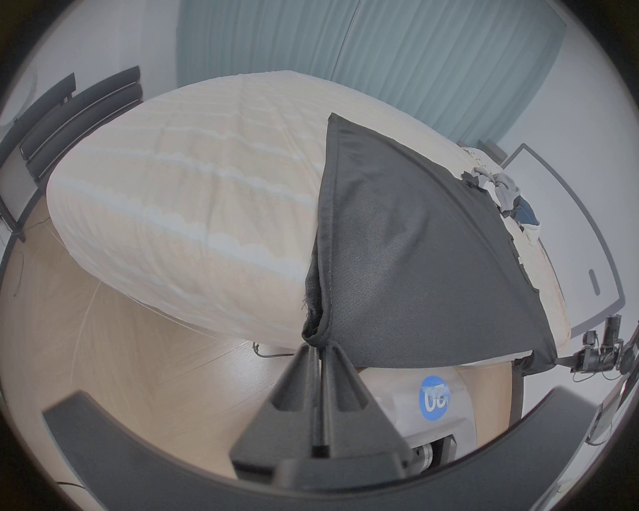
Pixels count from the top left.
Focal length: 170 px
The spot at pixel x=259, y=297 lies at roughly 0.13 metres from the camera.
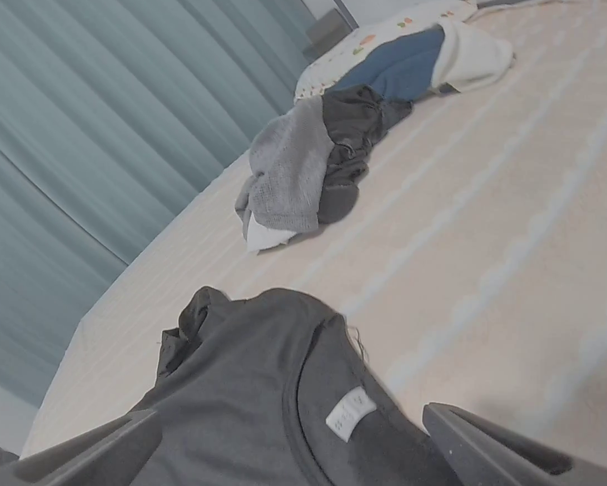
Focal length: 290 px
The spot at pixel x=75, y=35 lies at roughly 1.01 metres from the camera.
